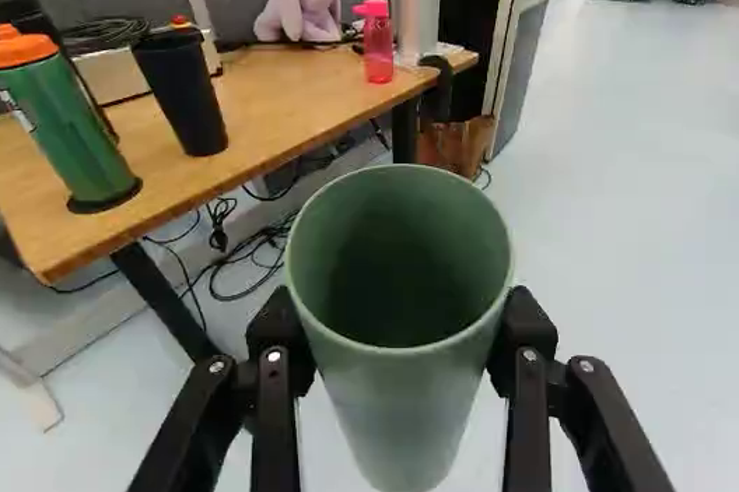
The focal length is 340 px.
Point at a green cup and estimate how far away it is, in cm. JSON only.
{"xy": [400, 406], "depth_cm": 10.9}
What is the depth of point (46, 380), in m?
0.849
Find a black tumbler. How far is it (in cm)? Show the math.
Position in the image: (181, 92)
Edge pixels: (158, 103), (210, 79)
Size in pixels = sqrt((210 - 158)^2 + (103 - 79)^2) = 57 px
Physical size ≈ 8.2 cm
Distance = focal length * physical size / size in pixels = 340 * 8.2 / 57 = 48.9 cm
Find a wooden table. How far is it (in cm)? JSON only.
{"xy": [280, 98], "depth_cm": 72.6}
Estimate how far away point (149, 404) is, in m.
0.809
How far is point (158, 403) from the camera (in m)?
0.813
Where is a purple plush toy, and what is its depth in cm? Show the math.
Position in the image: (300, 4)
Edge pixels: (267, 2), (341, 4)
Size in pixels = sqrt((341 - 267)^2 + (4 - 2)^2) = 74 px
Physical size ≈ 21.5 cm
Distance = focal length * physical size / size in pixels = 340 * 21.5 / 74 = 98.8 cm
